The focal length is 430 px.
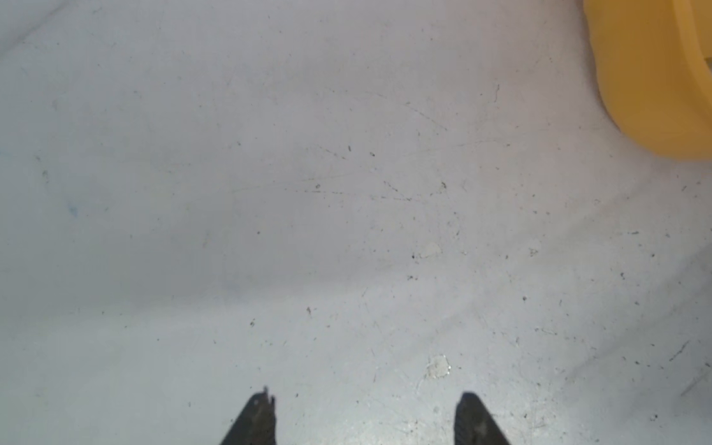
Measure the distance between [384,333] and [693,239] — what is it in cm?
15.2

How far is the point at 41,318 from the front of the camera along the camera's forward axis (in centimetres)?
17.7

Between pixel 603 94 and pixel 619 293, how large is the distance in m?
0.086

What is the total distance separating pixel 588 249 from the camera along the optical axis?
0.201 metres

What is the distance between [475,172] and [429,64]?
5.0cm

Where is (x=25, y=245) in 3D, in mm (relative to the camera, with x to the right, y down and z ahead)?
(-134, 8, 175)

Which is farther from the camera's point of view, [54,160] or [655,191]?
[655,191]

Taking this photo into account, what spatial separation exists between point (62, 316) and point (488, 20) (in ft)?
0.719

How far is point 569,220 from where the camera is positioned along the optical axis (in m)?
0.200

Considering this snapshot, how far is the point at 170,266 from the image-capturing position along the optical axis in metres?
0.181

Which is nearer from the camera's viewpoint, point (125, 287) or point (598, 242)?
point (125, 287)

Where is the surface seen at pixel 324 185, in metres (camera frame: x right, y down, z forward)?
(-0.013, -0.016, 0.187)

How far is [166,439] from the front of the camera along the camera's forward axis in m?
0.184

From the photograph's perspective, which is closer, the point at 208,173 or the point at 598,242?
the point at 208,173

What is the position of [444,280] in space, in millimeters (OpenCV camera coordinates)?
(39, 23, 194)

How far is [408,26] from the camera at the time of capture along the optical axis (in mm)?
188

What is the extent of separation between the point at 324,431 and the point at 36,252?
0.137 meters

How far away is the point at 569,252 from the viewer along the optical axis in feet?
0.658

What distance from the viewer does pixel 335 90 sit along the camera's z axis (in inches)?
7.32

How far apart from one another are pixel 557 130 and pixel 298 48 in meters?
0.124

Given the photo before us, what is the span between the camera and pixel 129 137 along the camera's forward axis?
17.7cm
